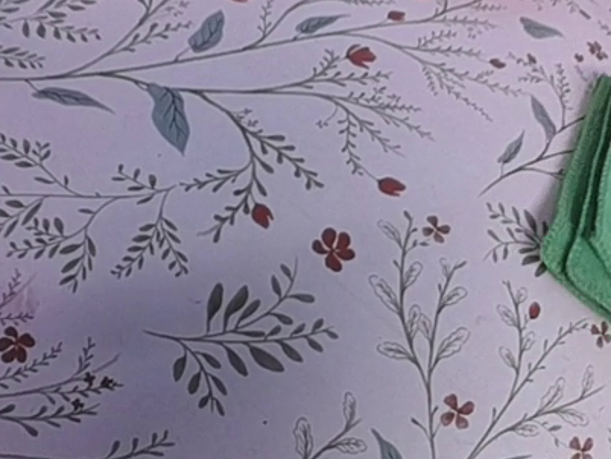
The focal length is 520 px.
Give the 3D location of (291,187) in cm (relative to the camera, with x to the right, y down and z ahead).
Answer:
(-0.6, -1.7, 21.0)

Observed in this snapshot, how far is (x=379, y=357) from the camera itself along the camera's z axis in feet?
0.615

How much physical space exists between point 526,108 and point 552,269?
0.092 meters

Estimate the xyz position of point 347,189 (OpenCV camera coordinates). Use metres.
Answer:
(0.017, -0.017, 0.215)

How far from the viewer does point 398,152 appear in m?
0.227

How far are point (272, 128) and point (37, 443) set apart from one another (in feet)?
0.516

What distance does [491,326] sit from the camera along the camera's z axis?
0.200 metres

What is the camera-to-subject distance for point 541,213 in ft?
0.743

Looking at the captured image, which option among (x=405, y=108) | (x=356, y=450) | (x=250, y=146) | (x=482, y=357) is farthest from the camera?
(x=405, y=108)

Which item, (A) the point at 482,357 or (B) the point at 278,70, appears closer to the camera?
(A) the point at 482,357

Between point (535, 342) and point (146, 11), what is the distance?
0.241 m

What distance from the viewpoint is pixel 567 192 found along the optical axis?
0.741 ft

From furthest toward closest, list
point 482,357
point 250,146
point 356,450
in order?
point 250,146
point 482,357
point 356,450

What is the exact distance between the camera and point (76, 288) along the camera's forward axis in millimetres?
179

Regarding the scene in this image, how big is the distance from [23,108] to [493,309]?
22.2cm

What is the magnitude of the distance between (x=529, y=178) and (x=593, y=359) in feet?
0.298

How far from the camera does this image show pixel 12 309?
172 millimetres

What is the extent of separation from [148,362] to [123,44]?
0.150 meters

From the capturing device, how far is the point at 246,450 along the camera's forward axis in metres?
0.166

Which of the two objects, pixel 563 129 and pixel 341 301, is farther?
pixel 563 129

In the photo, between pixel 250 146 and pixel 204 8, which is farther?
pixel 204 8

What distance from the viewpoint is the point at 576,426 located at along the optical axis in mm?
187

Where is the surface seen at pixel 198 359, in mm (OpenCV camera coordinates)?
(-38, 46, 177)
